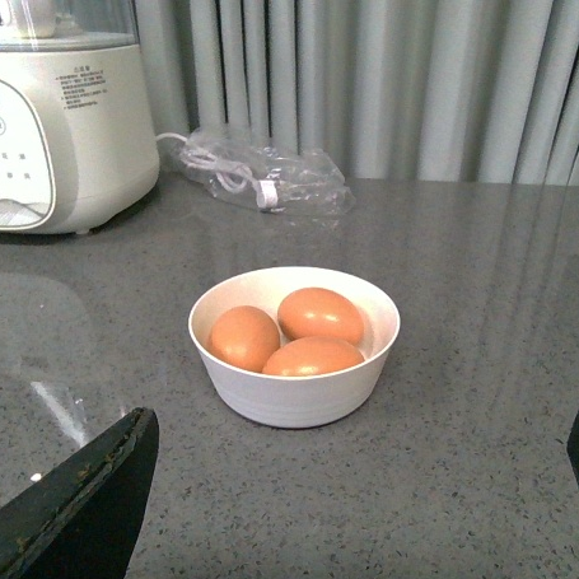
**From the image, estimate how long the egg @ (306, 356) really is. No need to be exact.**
roughly 49 millimetres

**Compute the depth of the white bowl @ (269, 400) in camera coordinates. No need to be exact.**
roughly 252 millimetres

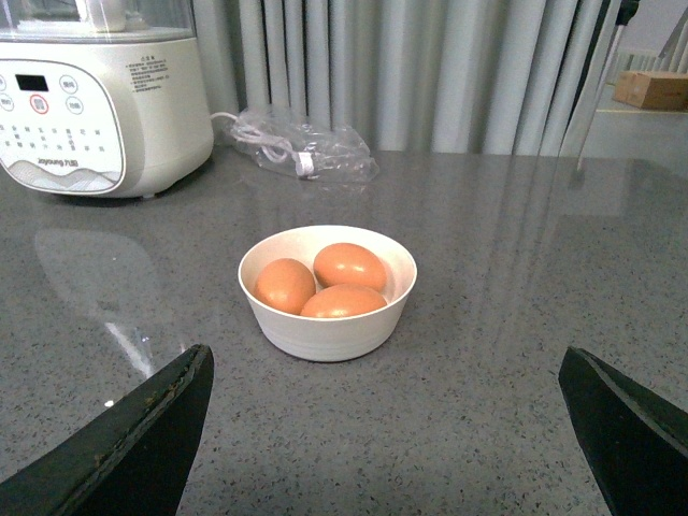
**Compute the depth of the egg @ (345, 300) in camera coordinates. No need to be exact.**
roughly 259 millimetres

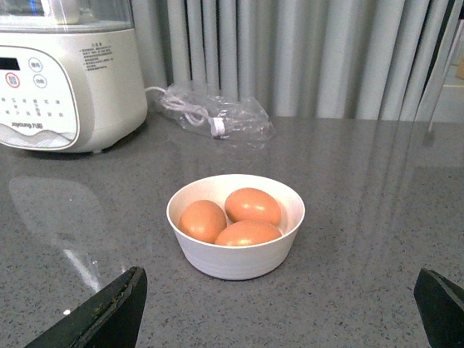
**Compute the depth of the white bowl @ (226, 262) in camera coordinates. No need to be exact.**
roughly 251 millimetres

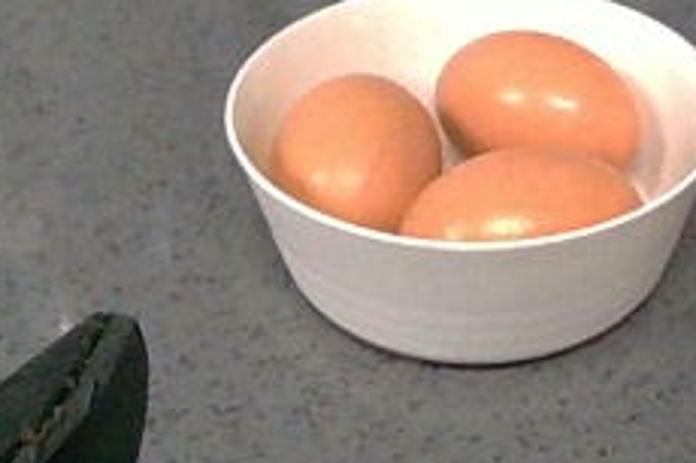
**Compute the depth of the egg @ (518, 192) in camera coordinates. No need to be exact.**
roughly 261 millimetres

